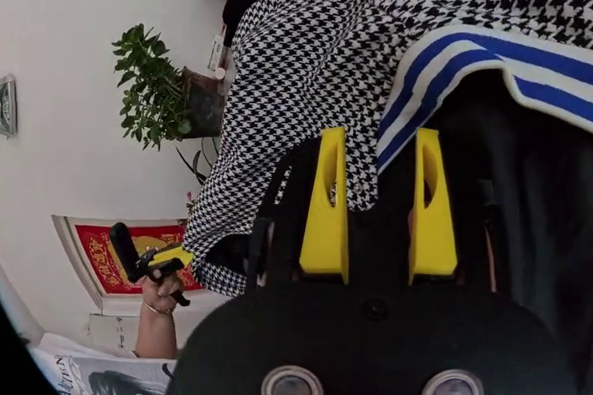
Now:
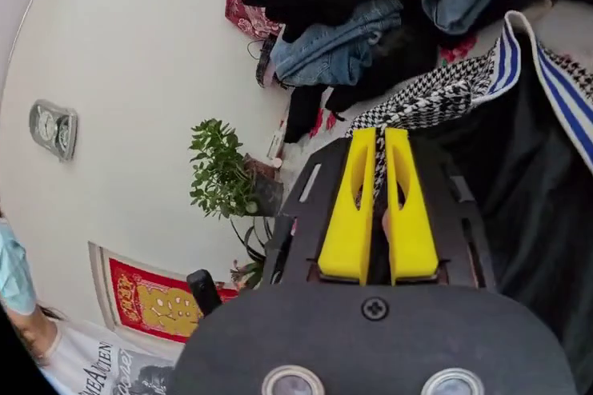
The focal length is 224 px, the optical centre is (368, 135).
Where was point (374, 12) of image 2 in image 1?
out of view
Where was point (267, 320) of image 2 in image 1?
on the gripper
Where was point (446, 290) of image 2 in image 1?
on the gripper
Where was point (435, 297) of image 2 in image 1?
on the gripper
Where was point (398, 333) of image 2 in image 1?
on the gripper
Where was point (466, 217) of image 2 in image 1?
on the gripper
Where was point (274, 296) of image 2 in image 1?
on the gripper
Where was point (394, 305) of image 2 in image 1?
on the gripper
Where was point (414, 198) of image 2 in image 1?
moved
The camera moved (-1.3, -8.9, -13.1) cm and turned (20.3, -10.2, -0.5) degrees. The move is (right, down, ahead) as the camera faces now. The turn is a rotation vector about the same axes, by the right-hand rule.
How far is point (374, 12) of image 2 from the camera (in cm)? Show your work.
Match in image 1: out of view, so can't triangulate
Depth: about 39.3 cm
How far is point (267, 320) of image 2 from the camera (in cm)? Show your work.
Match in image 1: it moves with the camera, so can't triangulate
Depth: about 4.1 cm
